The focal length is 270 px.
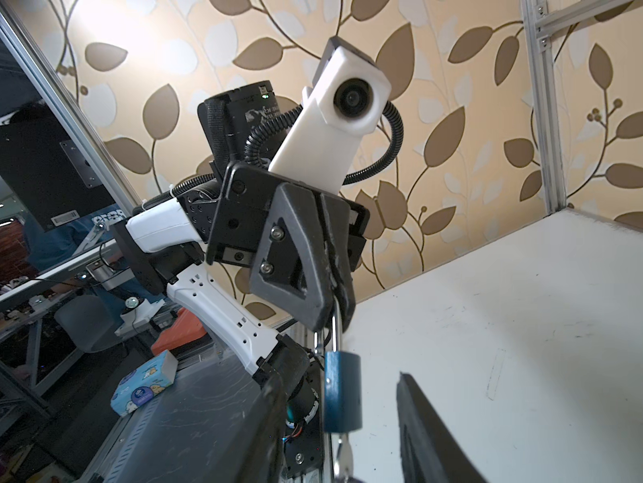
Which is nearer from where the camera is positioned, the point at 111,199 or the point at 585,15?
the point at 585,15

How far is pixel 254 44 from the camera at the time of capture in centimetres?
59.0

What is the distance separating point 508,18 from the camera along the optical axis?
0.58 meters

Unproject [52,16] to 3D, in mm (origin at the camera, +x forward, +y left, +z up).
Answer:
(569, 531, 418)

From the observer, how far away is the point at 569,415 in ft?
1.09

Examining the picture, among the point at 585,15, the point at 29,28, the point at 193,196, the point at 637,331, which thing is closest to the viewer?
the point at 193,196

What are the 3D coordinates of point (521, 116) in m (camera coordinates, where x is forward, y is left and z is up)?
(0.654, -0.518, 0.303)

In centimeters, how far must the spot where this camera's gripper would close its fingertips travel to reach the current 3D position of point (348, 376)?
0.6

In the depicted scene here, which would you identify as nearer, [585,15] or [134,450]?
[585,15]

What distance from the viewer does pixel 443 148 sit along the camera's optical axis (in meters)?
0.68

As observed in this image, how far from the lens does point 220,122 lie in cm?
23.1

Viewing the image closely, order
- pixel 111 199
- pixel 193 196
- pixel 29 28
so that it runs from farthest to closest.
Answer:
pixel 111 199 → pixel 29 28 → pixel 193 196

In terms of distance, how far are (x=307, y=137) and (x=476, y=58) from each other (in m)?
0.68

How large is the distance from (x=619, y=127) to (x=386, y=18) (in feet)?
1.74

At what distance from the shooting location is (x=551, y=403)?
0.35 meters

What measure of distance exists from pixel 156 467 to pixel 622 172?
112.2 cm

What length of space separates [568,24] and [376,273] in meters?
0.67

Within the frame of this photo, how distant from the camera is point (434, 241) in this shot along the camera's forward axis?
0.76 meters

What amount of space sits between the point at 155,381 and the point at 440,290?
778mm

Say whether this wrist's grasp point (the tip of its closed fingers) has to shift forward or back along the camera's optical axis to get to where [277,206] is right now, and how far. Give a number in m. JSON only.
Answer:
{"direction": "forward", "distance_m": 0.060}

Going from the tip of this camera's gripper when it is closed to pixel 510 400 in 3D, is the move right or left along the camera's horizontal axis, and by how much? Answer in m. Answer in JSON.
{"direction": "right", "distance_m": 0.269}

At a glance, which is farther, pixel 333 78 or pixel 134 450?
pixel 134 450

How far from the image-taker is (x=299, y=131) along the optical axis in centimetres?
16.2

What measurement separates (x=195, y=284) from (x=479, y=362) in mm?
493

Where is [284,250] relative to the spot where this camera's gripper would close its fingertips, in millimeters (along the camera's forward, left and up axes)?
(64, 27, 44)

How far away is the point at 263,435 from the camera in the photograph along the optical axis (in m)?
0.07

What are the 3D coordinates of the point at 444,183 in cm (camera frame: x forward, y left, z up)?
(70.7, -33.6, 14.7)
